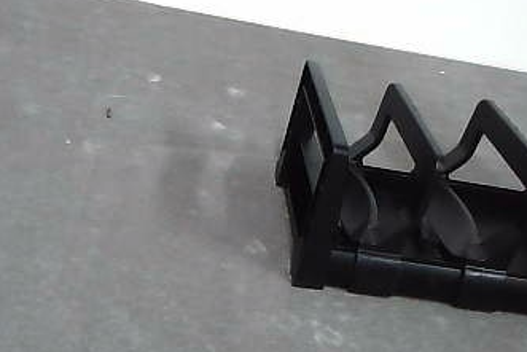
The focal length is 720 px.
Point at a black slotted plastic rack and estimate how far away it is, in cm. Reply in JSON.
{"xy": [417, 233], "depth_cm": 41.2}
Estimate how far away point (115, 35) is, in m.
0.61
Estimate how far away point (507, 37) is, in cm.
75.2
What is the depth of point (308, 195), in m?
0.39
